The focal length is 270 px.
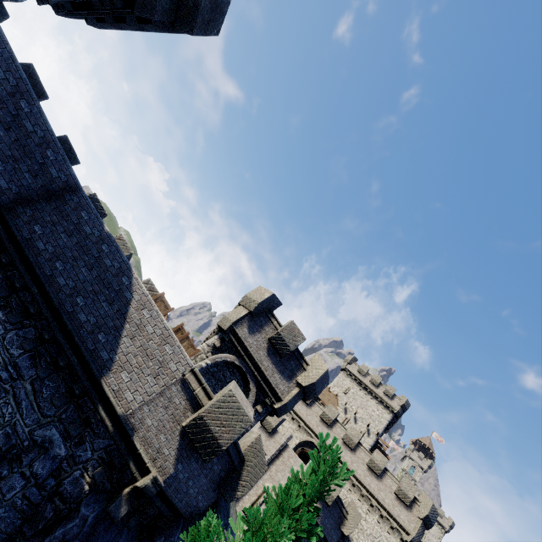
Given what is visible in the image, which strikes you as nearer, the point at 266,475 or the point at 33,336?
the point at 33,336

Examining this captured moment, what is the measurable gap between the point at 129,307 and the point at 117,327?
757 mm

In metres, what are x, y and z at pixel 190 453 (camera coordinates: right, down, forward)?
(-2.55, 5.82, 8.65)

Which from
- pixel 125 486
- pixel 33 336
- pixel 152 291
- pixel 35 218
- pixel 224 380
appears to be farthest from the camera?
pixel 224 380

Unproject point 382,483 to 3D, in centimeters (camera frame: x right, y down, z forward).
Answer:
(1061, 2030, 2583)

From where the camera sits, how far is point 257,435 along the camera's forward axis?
1113 cm

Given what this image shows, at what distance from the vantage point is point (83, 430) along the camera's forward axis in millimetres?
8148

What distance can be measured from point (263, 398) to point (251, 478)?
14.0ft

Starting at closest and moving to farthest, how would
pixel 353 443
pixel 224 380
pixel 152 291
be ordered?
pixel 152 291 → pixel 224 380 → pixel 353 443

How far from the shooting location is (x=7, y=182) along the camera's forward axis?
9.27m

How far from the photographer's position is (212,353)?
14.5 metres

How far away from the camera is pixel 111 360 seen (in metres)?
8.79

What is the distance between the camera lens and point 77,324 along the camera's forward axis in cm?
884

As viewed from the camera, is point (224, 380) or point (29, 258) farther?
point (224, 380)

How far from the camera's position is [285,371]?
15.0 meters

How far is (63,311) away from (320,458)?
8823 millimetres

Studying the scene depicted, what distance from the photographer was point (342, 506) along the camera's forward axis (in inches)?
877

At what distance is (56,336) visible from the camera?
8.59m

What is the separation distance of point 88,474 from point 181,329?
6.65 m

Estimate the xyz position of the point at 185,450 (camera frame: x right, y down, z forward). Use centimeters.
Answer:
(-273, 570, 862)

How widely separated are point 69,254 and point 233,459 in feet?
30.9

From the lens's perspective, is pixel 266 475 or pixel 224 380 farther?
pixel 266 475

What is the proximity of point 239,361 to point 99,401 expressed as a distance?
7.22 m
